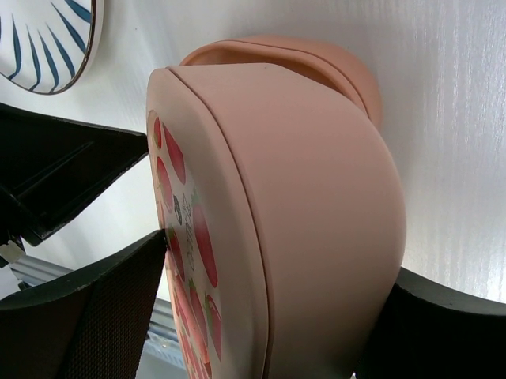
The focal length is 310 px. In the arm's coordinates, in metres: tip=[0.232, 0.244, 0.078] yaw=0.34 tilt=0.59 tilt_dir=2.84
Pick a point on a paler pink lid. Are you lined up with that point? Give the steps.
Paler pink lid: pixel (278, 193)
Spot straight below the gripper: (245, 234)
Error right in the picture ≈ 0.036 m
Error up in the picture ≈ 0.058 m
Picture right, in the arm's axes = (cos(yaw), sin(yaw)) = (cos(0.34), sin(0.34)) = (0.943, 0.333)
Picture up, in the arm's axes = (-sin(yaw), cos(yaw)) = (-0.333, 0.943)
Move = error right × picture right + error up × picture up = 0.036 × (0.943, 0.333) + 0.058 × (-0.333, 0.943) = (0.015, 0.067) m
Target = tip + move = (0.232, 0.244) + (0.015, 0.067) = (0.247, 0.311) m
Distance to move = √(0.015² + 0.067²) = 0.069 m
Lined up (within 0.02 m)? 0.069 ≥ 0.02, so no
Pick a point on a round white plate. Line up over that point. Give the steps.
Round white plate: pixel (50, 37)
Spot straight below the gripper: (245, 234)
Error right in the picture ≈ -0.205 m
Error up in the picture ≈ 0.074 m
Picture right, in the arm's axes = (cos(yaw), sin(yaw)) = (cos(0.34), sin(0.34)) = (0.943, 0.333)
Picture up, in the arm's axes = (-sin(yaw), cos(yaw)) = (-0.333, 0.943)
Move = error right × picture right + error up × picture up = -0.205 × (0.943, 0.333) + 0.074 × (-0.333, 0.943) = (-0.218, 0.002) m
Target = tip + move = (0.232, 0.244) + (-0.218, 0.002) = (0.014, 0.246) m
Distance to move = √((-0.218)² + 0.002²) = 0.218 m
Lined up before the move (within 0.02 m)? 0.218 ≥ 0.02, so no
